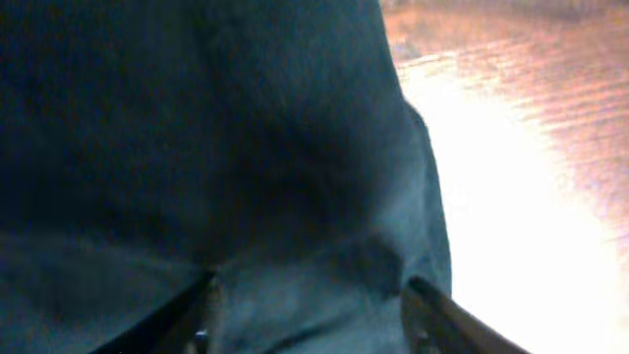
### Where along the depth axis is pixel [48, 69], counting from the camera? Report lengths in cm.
Approx. 7.2 centimeters

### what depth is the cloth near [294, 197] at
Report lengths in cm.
Approx. 9.0 centimeters

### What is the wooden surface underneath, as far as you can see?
The wooden surface is under the dark cloth.

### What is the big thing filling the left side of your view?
It is a dark, bluish piece of fabric with folds in it.

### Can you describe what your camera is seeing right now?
I see a blurry close-up of dark, folded fabric on a brown wooden surface with a bright glare on the right, and the dark tips of what look like my gripper at the bottom edge.

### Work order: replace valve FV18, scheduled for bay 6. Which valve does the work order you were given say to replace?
Valve FV18.

